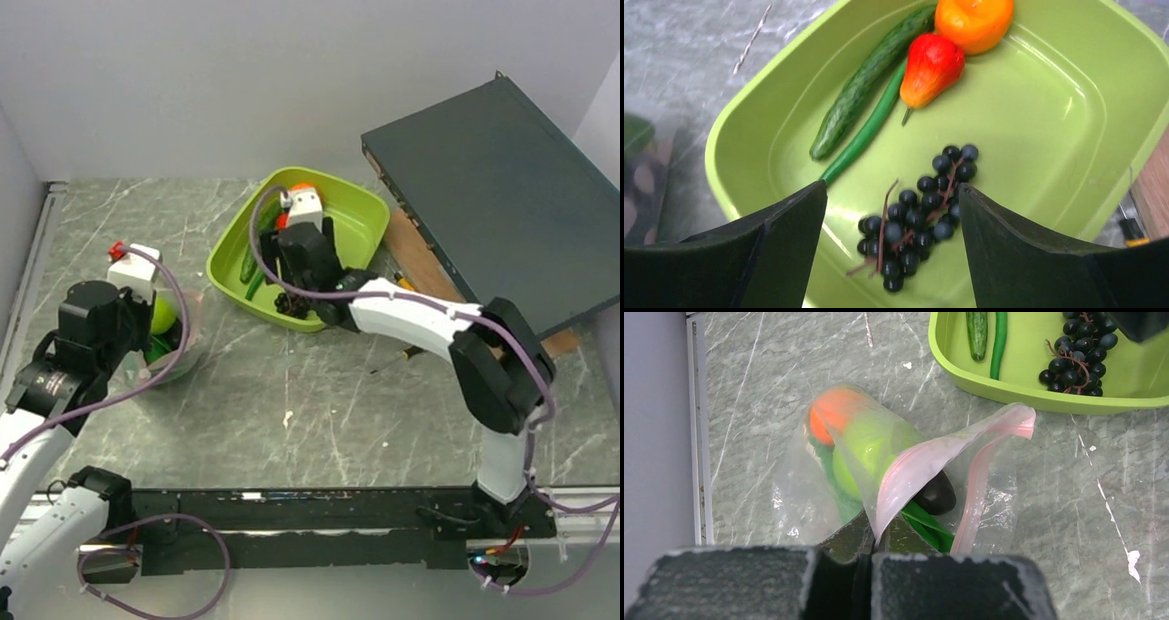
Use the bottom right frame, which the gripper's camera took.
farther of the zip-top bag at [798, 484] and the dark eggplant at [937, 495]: the zip-top bag
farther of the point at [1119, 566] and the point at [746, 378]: the point at [746, 378]
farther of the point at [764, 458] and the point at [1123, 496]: the point at [764, 458]
